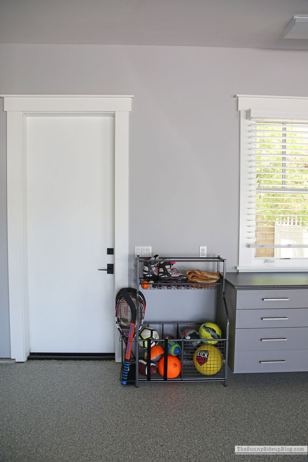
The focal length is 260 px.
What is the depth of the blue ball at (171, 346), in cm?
212.9
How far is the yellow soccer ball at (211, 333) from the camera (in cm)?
213.3
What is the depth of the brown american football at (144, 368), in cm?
209.4
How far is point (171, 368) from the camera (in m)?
2.068
